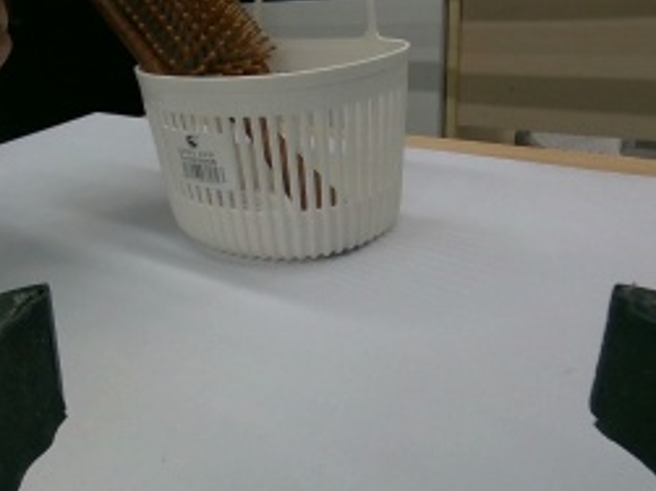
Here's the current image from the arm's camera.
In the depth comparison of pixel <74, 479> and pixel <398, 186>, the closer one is pixel <74, 479>.
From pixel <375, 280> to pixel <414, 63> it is 52.5 in.
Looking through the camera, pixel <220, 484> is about 7.1 in away.
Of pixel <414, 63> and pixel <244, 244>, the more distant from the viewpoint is pixel <414, 63>.
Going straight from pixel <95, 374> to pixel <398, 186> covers 7.6 in.
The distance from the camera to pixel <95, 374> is 9.3 in.
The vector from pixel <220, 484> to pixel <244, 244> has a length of 5.9 in.
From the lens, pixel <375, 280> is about 11.6 in away.
